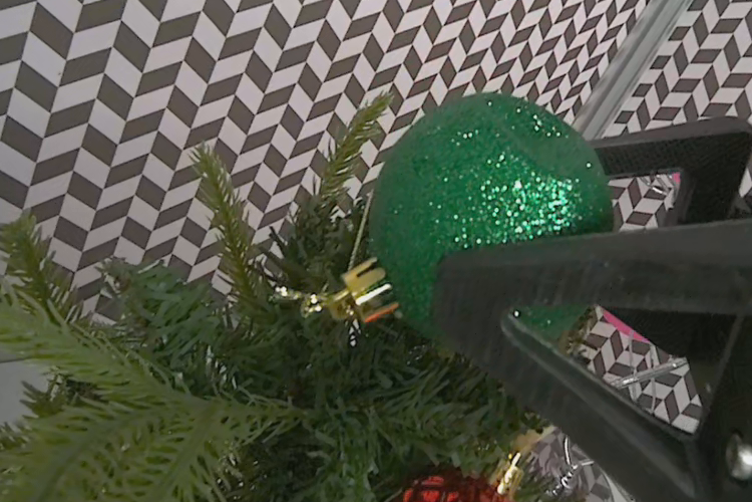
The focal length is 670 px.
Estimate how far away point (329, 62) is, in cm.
57.3
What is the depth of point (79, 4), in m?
0.422
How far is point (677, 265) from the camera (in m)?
0.117
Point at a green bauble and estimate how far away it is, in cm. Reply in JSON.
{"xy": [492, 173], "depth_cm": 13.8}
